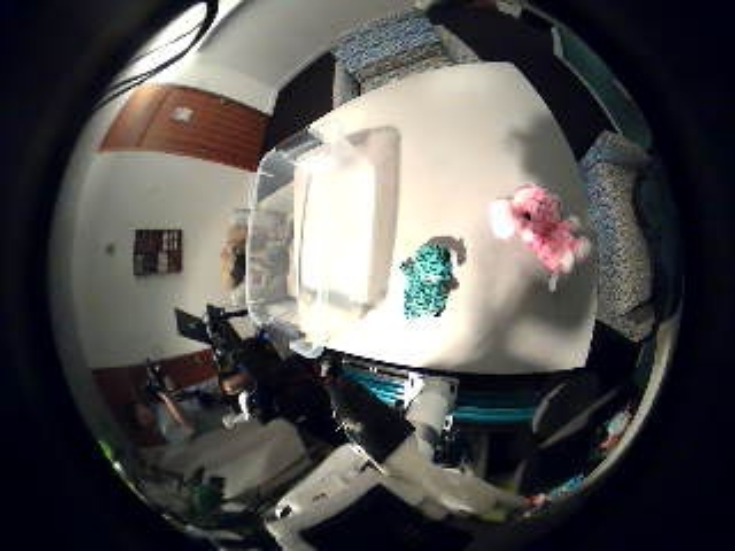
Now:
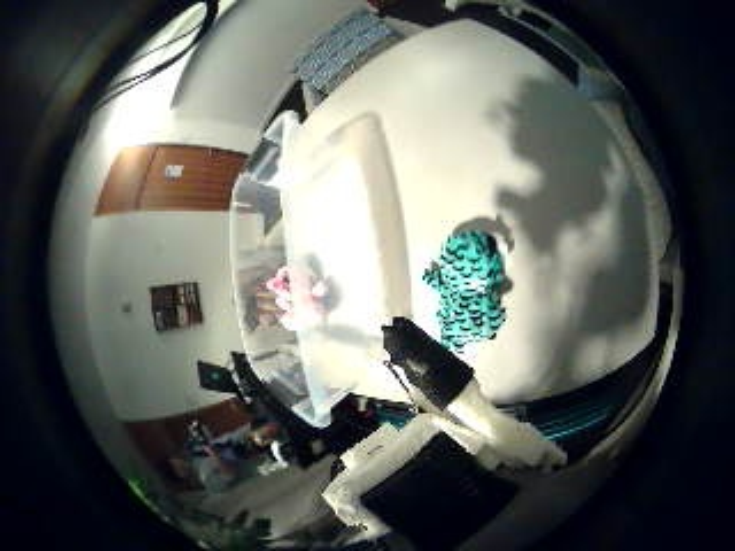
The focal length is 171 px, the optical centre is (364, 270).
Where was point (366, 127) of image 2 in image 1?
[388, 140]
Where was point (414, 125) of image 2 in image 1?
[425, 152]
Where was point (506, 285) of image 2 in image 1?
[453, 284]
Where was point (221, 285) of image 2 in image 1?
[209, 237]
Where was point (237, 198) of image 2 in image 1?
[264, 168]
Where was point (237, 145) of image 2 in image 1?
[251, 100]
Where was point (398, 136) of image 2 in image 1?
[410, 157]
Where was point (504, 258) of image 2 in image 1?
[453, 266]
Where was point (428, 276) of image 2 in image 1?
[403, 266]
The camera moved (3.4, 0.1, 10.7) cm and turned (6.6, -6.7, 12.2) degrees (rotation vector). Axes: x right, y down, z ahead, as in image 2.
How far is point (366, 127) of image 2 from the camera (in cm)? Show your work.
In image 1: (388, 140)
Lens distortion: too large to triangulate
Depth by eye ≈ 30.4 cm
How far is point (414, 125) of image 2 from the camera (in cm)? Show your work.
In image 1: (425, 152)
Lens distortion: too large to triangulate
Depth by eye ≈ 24.2 cm
